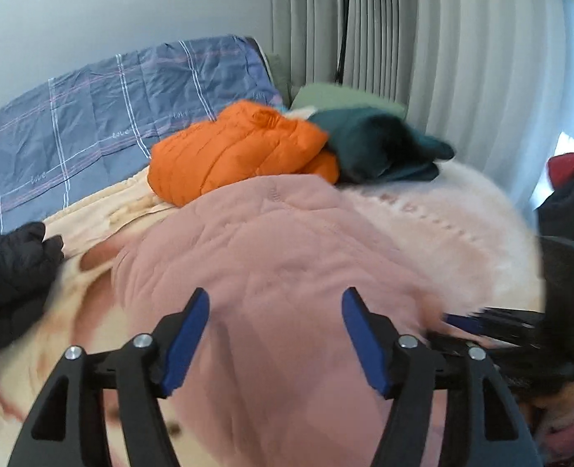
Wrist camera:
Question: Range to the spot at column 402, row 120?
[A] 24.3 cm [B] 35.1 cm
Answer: [B]

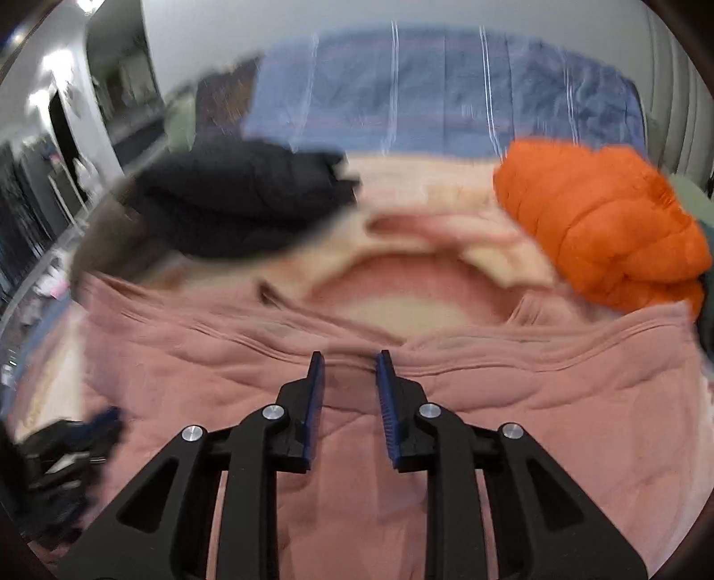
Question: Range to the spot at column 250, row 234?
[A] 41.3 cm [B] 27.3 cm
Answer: [B]

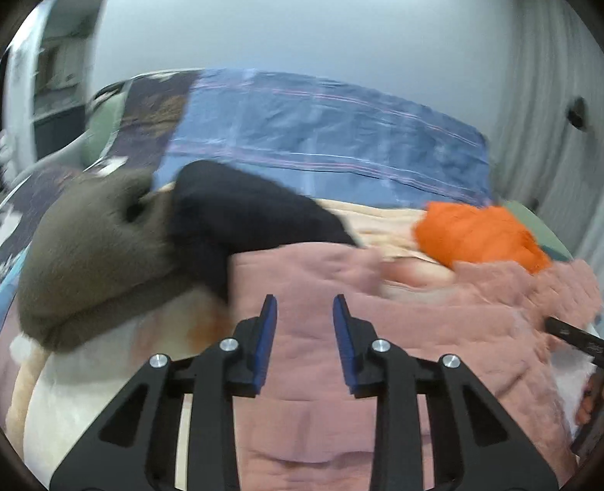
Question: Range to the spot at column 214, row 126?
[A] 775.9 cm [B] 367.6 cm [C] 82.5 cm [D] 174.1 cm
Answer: [C]

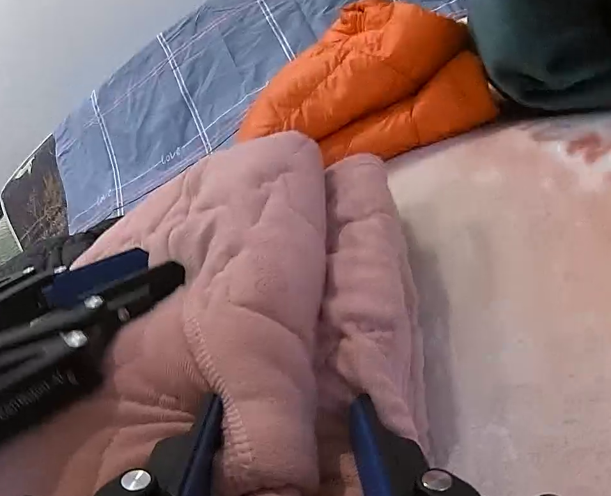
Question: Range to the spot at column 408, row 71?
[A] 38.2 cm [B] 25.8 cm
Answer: [B]

